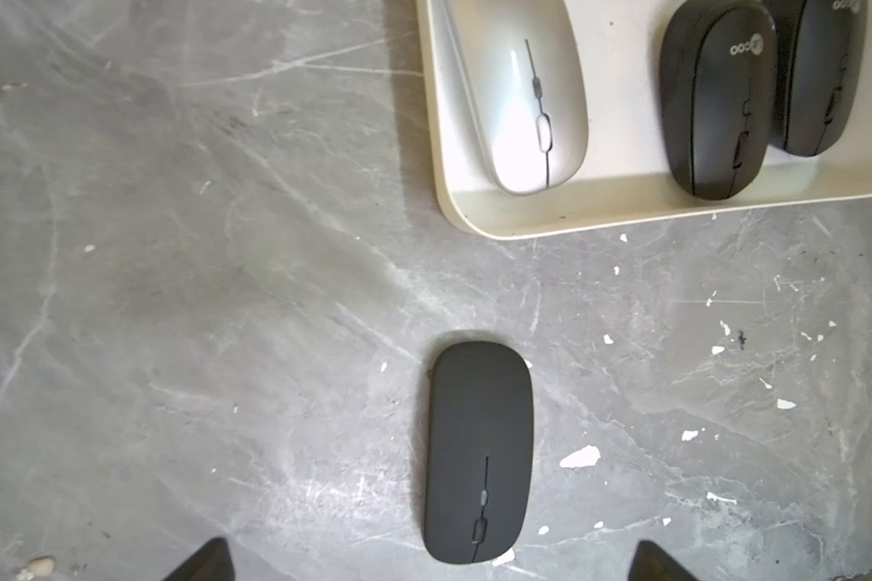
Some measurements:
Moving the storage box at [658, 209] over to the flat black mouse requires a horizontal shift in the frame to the left.
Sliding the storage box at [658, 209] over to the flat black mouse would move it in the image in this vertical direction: down.
